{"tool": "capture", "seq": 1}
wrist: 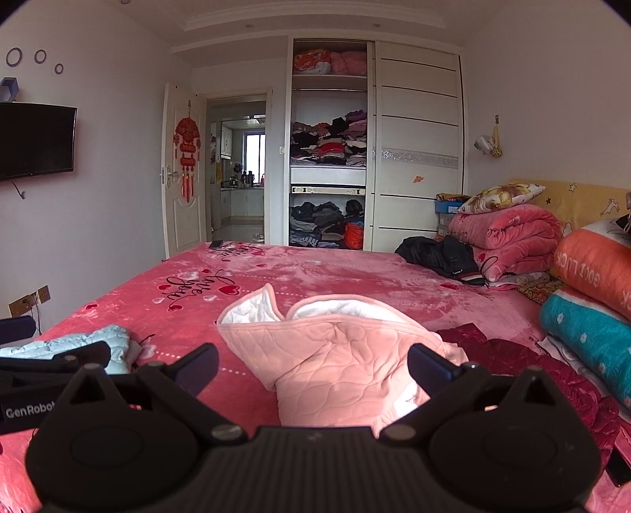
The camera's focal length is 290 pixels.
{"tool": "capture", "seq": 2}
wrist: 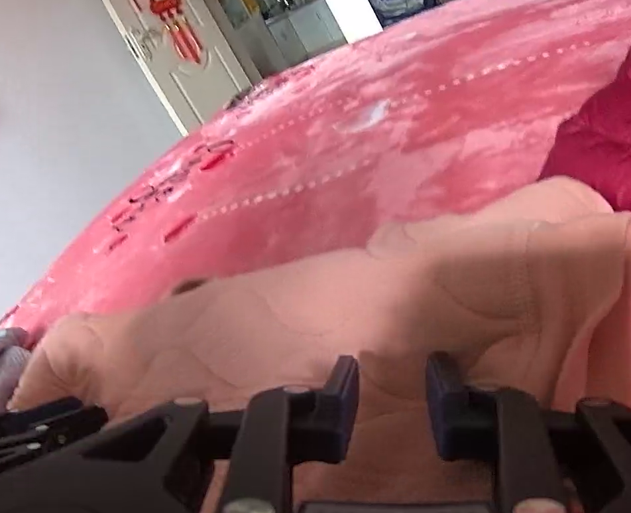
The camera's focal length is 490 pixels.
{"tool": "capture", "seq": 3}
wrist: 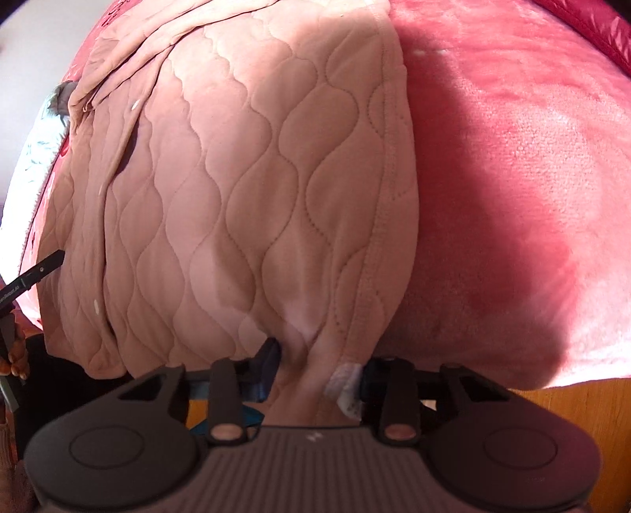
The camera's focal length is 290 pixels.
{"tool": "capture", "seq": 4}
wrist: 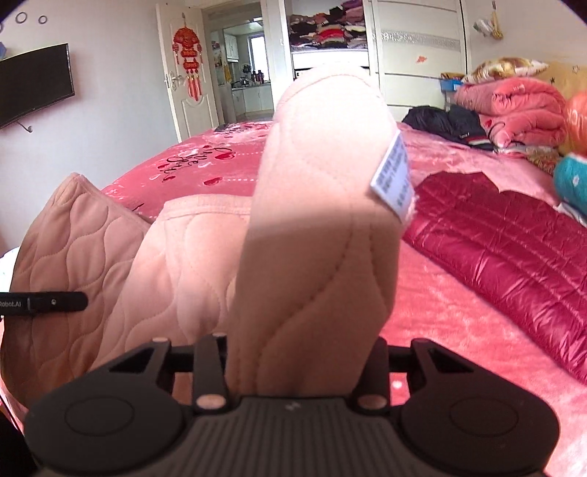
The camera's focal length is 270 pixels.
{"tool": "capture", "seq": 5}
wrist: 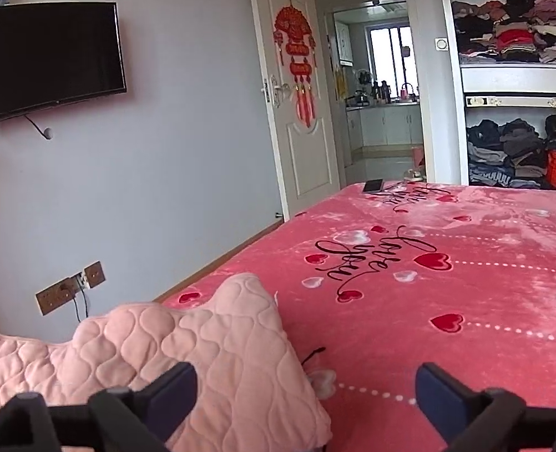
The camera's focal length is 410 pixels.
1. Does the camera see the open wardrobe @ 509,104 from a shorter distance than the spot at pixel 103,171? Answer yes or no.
No.
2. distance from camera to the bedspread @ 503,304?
0.61 metres.
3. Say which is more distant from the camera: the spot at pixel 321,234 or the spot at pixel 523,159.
The spot at pixel 523,159.
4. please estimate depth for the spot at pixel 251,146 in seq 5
2.46 metres.
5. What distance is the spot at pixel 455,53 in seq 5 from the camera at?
2.07 metres.
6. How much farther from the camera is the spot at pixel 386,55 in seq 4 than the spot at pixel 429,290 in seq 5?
1.10 metres.
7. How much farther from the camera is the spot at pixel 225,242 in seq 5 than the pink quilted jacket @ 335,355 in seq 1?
1.86 metres.
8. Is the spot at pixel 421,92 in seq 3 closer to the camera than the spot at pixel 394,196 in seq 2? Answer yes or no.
Yes.
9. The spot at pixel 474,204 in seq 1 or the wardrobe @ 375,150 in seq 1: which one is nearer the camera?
The spot at pixel 474,204 in seq 1.
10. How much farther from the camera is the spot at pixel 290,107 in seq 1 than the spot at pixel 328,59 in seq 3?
2.07 metres.
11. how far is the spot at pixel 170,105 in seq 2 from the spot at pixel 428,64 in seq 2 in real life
2.09 metres.
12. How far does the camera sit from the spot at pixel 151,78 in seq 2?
2.34 metres.
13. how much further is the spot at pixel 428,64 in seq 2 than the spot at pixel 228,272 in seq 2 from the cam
0.21 metres.
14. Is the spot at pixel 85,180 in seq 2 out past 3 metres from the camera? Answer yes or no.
No.
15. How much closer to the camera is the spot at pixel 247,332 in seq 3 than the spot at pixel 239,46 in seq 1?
2.00 metres.
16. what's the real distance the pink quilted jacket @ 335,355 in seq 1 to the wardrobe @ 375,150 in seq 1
2.31 metres.
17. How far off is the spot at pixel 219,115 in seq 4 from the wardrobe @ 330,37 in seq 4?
1.59 metres.
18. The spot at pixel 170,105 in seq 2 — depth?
2.41 metres.
